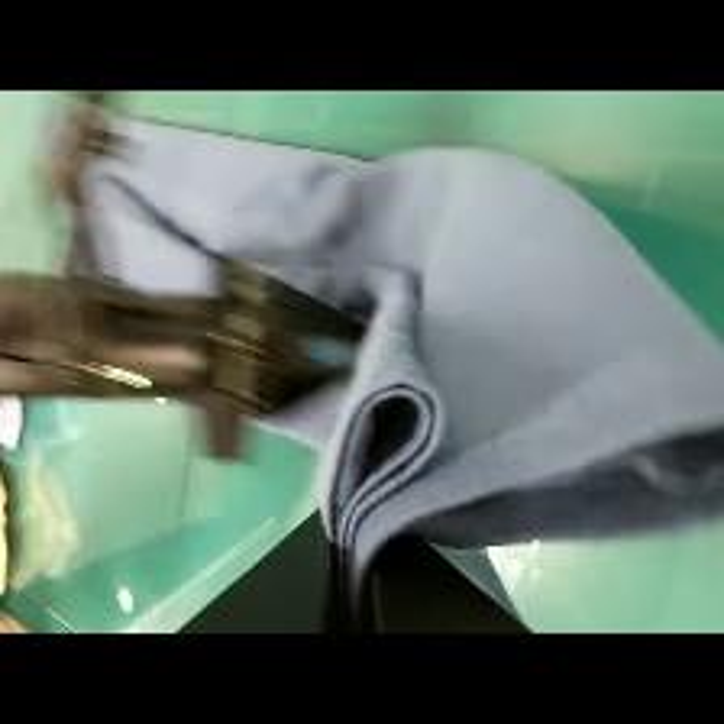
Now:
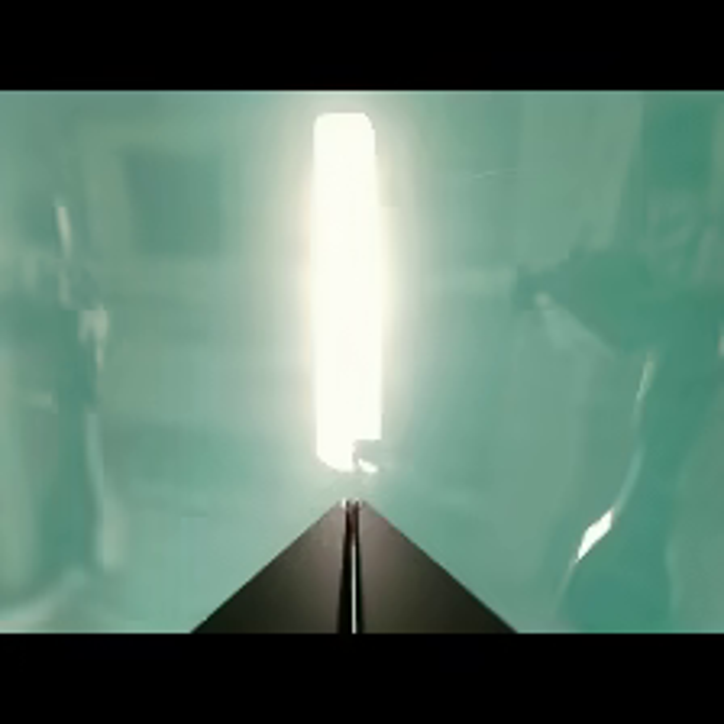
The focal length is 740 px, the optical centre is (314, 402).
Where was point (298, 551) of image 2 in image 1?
on the gripper
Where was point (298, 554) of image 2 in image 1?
on the gripper
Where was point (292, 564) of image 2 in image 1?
on the gripper
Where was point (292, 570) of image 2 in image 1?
on the gripper
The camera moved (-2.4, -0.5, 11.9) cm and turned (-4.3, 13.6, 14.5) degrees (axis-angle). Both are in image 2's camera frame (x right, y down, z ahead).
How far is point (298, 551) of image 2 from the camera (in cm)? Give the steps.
Match in image 1: it moves with the camera, so can't triangulate
Depth by eye ≈ 13.6 cm
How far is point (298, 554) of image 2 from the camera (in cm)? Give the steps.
Match in image 1: it moves with the camera, so can't triangulate
Depth by eye ≈ 13.5 cm
